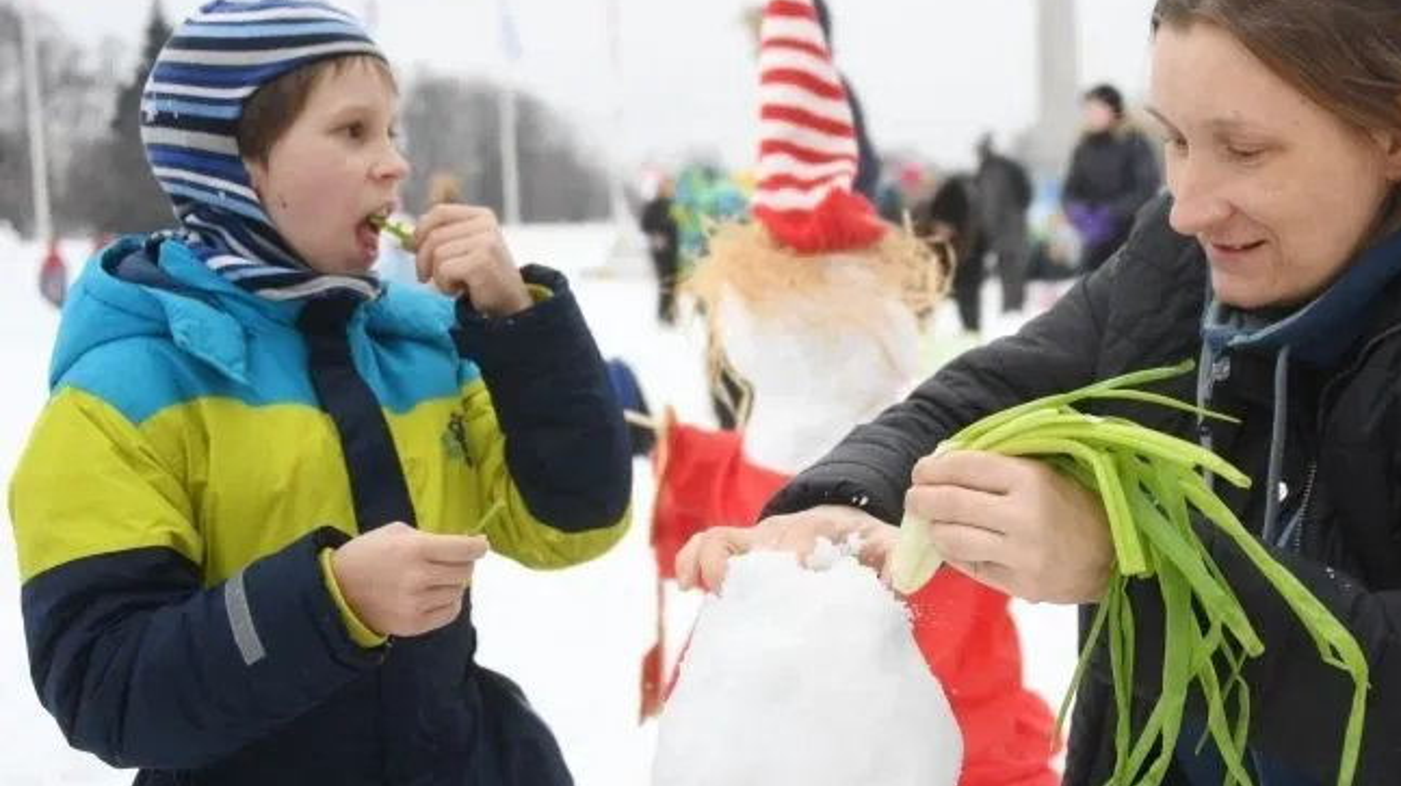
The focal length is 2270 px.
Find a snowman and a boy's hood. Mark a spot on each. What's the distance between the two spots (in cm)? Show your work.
Snowman: pixel (823, 384), depth ~ 283.2 cm
Boy's hood: pixel (211, 310), depth ~ 192.6 cm
Gap in the image plane ~ 49.6 cm
Depth gap = 283.2 - 192.6 = 90.6 cm
Distance = sqrt(gap in the image plane**2 + depth gap**2) = sqrt(49.6**2 + 90.6**2) = 103.3 cm
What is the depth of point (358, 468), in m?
1.987
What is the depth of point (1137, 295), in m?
1.917
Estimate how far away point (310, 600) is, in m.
1.803
